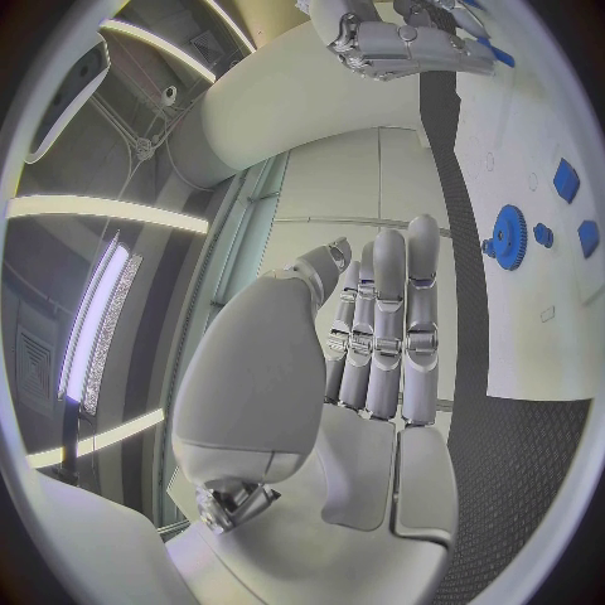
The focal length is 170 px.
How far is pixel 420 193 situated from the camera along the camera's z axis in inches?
38.50

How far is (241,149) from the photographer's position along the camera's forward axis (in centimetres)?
115.3

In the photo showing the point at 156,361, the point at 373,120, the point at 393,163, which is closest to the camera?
the point at 373,120

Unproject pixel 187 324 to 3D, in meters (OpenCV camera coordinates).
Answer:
(-1.306, 0.178, 1.644)

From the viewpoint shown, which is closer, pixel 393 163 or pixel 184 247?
pixel 393 163

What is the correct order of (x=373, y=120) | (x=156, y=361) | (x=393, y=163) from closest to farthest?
(x=373, y=120), (x=393, y=163), (x=156, y=361)

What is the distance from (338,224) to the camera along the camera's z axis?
1.178 meters

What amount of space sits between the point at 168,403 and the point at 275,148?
2.421m

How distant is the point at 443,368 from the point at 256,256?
5.585 ft

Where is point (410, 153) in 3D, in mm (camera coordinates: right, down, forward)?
(864, -994, 1042)

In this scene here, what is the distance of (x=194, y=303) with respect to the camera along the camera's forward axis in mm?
1654

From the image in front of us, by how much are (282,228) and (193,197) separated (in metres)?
1.156

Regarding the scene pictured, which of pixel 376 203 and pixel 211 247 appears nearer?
pixel 376 203

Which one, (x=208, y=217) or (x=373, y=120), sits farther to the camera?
(x=208, y=217)

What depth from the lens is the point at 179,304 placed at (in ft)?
5.004

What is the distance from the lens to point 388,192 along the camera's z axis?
1.068m

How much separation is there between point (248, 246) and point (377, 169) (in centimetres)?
137.4

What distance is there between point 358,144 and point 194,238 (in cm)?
182.4

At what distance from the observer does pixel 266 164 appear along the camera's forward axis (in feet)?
6.220

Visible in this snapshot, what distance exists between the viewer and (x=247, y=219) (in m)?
1.835

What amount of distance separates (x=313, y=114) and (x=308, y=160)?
22.66 inches

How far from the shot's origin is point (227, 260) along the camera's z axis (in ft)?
6.043

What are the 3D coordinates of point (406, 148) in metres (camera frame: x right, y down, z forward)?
(0.849, -1.047, 1.059)
